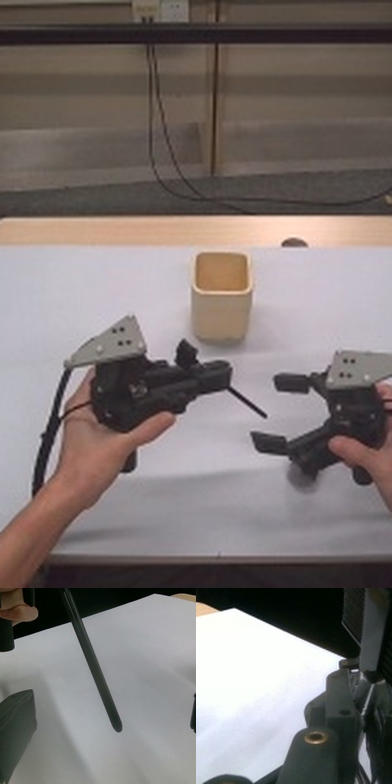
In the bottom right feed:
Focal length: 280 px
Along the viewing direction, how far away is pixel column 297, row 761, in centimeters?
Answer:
6.4cm.
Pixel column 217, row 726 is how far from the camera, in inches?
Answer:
12.4in.
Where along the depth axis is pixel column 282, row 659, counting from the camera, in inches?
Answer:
18.6in.
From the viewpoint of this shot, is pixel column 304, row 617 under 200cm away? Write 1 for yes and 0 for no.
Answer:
1
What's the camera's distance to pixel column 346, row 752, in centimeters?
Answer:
7.9cm.
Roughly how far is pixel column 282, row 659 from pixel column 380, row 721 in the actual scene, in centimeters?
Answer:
40.2cm.
